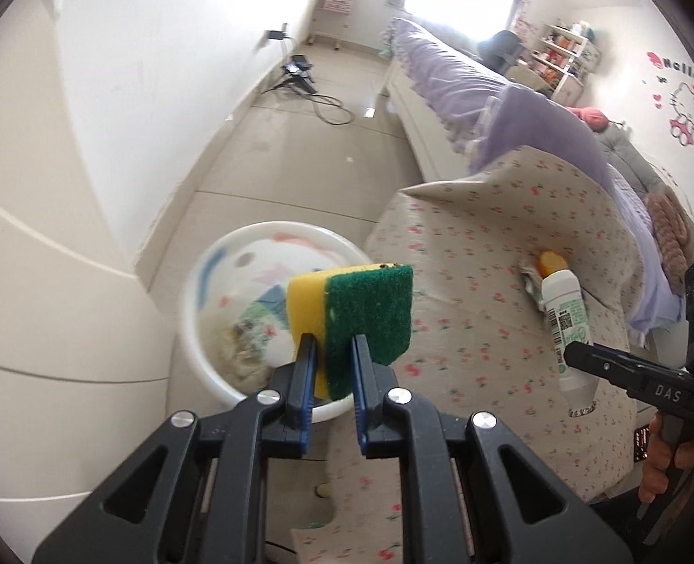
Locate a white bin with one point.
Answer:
[216, 369]

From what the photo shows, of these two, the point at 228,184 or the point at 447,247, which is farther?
the point at 228,184

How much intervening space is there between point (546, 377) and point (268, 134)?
103.4 centimetres

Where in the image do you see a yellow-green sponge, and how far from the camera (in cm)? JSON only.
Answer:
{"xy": [352, 326], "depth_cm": 12.7}

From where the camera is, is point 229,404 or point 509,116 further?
point 509,116

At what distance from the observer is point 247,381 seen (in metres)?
0.29

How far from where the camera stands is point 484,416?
6.7 centimetres

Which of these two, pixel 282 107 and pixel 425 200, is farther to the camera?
pixel 282 107

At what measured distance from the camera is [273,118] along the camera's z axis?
94.9cm

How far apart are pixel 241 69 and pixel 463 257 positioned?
0.93 meters

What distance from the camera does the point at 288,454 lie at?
6.6 centimetres

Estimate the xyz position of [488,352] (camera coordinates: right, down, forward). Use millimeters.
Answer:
(142, 71, 249)

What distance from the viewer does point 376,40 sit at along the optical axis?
206.0 centimetres

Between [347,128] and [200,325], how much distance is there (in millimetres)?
1078

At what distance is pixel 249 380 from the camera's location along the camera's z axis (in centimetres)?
28.9

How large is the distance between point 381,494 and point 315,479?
316mm

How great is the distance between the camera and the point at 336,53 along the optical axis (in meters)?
1.87

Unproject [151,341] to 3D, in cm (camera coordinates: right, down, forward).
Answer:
(-29.2, 9.3, 34.1)

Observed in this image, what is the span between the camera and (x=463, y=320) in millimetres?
260
